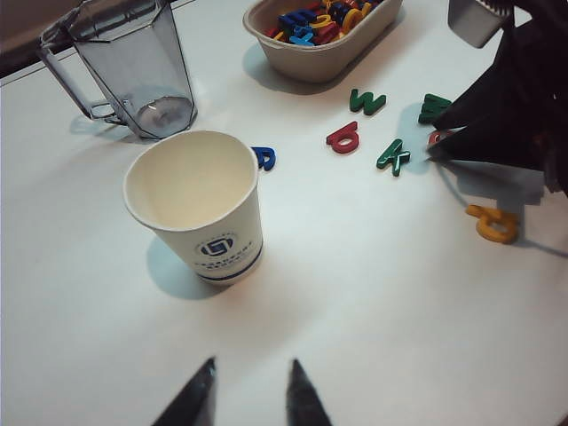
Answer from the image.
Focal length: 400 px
> I want to know how far the point at column 160, row 335 is from the camera. [centimeters] No need to be exact.
26 cm
> Which of these is closer to the viewer: the point at column 295, row 291 or the point at column 66, row 223?
The point at column 295, row 291
> Give the 3D distance separating the point at column 478, row 389 and the point at column 445, row 369. [centimeters] No need to be exact.
2 cm
> how far away is the point at column 345, row 107 from the camera in this shot
[centimeters] No need to be exact.
36 cm
